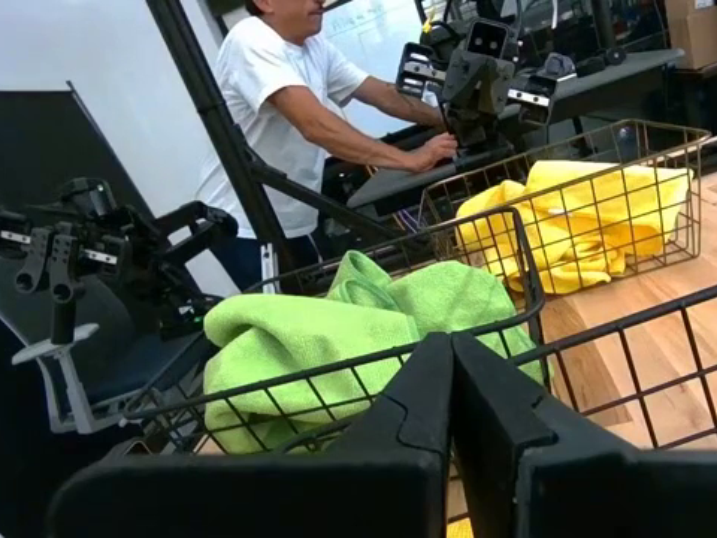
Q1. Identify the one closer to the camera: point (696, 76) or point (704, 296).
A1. It looks like point (704, 296) is nearer.

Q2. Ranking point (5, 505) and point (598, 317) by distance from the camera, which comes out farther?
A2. It would be point (5, 505).

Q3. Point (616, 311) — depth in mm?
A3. Depth: 430 mm.

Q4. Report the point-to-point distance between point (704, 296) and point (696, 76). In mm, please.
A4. It's about 2695 mm.

